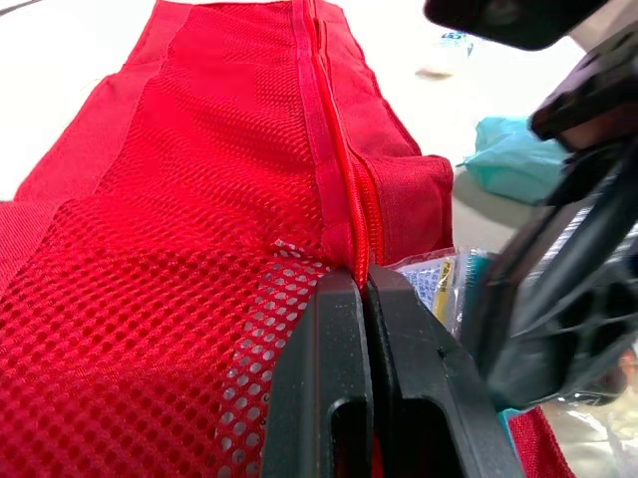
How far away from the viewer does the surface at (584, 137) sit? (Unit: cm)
10.4cm.
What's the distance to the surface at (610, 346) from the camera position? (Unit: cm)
8.7cm.
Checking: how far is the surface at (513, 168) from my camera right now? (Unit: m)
0.190m.
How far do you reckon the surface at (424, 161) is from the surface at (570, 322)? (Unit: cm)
8.8cm.
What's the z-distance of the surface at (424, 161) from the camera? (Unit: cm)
15.6cm.
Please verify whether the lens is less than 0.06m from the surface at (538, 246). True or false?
False.
